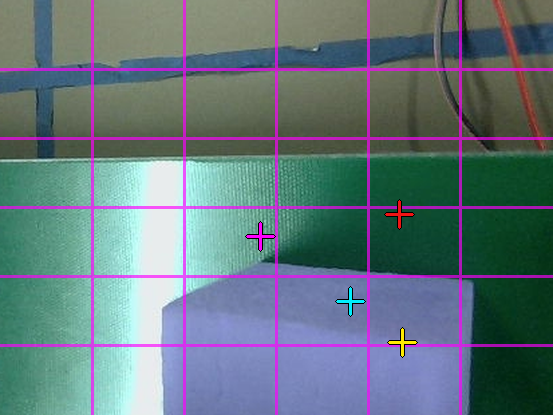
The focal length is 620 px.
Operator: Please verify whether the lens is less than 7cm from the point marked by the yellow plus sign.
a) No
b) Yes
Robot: a
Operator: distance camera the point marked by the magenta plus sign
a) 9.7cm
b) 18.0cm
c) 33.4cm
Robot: b
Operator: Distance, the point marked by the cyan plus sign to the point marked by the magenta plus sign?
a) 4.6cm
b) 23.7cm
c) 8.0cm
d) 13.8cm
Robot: a
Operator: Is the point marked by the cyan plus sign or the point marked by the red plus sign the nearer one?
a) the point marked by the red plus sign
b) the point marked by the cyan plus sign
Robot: b
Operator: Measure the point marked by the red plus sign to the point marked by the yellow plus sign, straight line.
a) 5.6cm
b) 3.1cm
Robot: a
